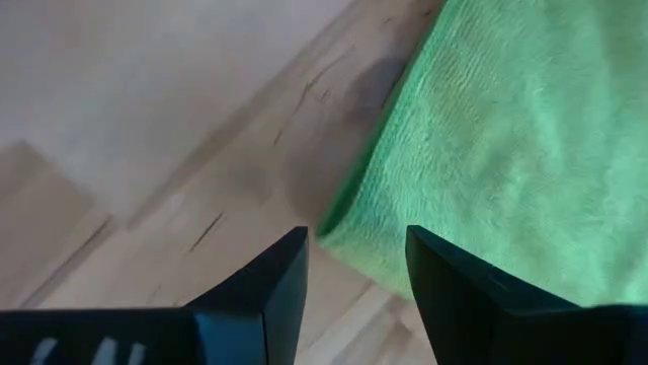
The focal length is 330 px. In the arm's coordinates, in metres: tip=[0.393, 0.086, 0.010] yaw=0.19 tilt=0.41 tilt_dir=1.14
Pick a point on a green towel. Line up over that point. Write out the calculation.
Green towel: pixel (502, 162)
Where the gripper would land: (347, 231)
Gap right in the picture: about 0.072 m
Gap up in the picture: about 0.027 m
Picture right, in the arm's axes = (cos(yaw), sin(yaw)) = (cos(0.19), sin(0.19)) = (0.982, 0.189)
Picture up, in the arm's axes = (-sin(yaw), cos(yaw)) = (-0.189, 0.982)
Move = gap right * picture right + gap up * picture up = 0.072 * (0.982, 0.189) + 0.027 * (-0.189, 0.982) = (0.066, 0.040) m
New position = tip + move = (0.393, 0.086) + (0.066, 0.040) = (0.459, 0.126) m
Length of the move = sqrt(0.066^2 + 0.040^2) = 0.077 m
Lined up before moving (within 0.02 m)? 0.077 >= 0.02, so no
